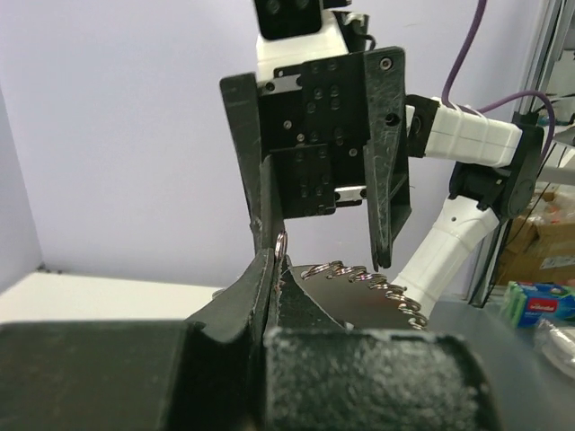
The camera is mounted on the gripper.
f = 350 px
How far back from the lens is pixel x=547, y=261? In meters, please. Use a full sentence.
Relative to the camera, pixel x=547, y=261 sits at a depth of 0.872 meters.
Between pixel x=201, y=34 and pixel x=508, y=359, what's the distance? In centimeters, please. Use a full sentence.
Measured point to point, pixel x=201, y=34 and pixel x=508, y=359 are 81.9 centimeters apart.
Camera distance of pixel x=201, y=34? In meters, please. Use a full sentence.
The depth of pixel x=201, y=34 is 0.657 meters.
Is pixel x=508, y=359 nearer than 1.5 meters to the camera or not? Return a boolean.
True
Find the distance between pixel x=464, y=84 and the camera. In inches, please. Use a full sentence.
The camera sees pixel x=464, y=84 at a depth of 25.7 inches.
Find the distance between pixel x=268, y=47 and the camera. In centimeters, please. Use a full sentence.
Pixel x=268, y=47 lies at roughly 22.3 centimeters from the camera.
